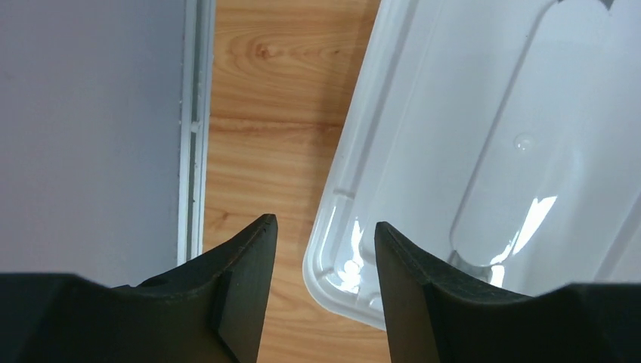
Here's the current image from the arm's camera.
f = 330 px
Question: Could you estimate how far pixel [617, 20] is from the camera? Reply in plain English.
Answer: Pixel [617, 20] has a depth from the camera of 181 mm.

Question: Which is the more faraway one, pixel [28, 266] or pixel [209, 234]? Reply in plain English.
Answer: Out of pixel [28, 266] and pixel [209, 234], the one further from the camera is pixel [209, 234].

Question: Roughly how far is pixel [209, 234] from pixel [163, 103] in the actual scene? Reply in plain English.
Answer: Taking depth into account, pixel [209, 234] and pixel [163, 103] are 105 mm apart.

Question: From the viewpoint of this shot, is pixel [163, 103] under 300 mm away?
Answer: yes

